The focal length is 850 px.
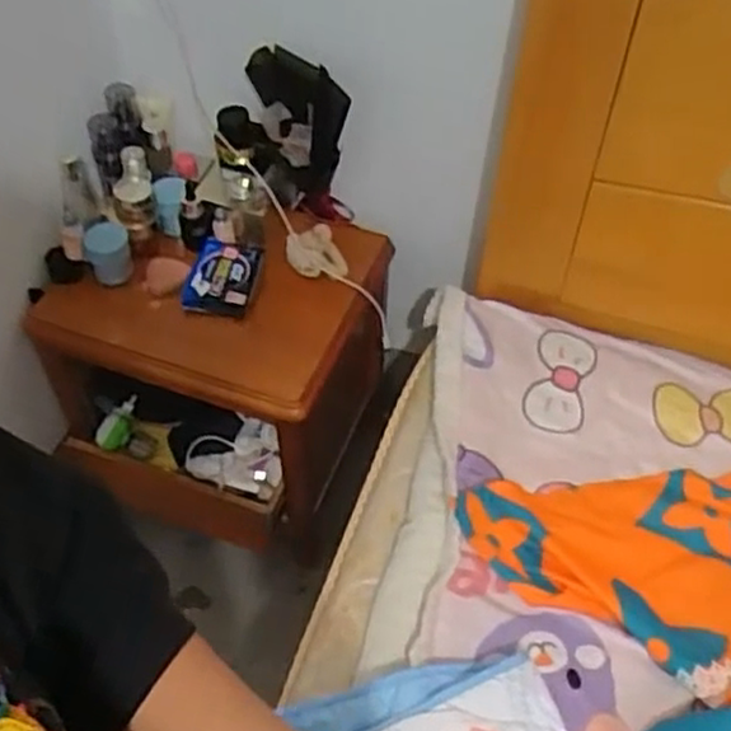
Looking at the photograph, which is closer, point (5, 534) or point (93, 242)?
point (5, 534)

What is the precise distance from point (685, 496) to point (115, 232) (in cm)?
90.2

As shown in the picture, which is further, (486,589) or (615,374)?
(615,374)

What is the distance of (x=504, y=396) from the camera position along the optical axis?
3.776 feet

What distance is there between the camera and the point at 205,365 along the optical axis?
119.7cm

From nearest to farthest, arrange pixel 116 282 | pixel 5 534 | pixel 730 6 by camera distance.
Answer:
pixel 5 534
pixel 730 6
pixel 116 282

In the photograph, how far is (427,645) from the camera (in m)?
0.91

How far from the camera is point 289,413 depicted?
1.19 m

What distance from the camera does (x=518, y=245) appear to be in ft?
4.11

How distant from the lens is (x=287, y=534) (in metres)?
1.67

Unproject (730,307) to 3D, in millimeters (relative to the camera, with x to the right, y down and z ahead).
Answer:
(498, -80, 1142)

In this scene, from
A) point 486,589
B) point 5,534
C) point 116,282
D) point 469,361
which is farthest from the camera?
point 116,282

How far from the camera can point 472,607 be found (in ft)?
3.15

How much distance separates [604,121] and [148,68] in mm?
686

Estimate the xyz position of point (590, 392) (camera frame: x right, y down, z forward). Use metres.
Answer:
(0.312, 0.037, 1.166)

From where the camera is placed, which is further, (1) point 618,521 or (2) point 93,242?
(2) point 93,242

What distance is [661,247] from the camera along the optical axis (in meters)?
1.12

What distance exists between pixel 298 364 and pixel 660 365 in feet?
1.69

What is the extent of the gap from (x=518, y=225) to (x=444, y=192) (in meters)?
0.14

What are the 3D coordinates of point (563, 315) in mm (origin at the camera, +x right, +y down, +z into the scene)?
(295, -74, 1253)

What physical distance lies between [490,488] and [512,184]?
453 millimetres

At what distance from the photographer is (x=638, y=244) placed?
1133 mm

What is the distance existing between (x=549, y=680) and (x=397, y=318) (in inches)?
30.40
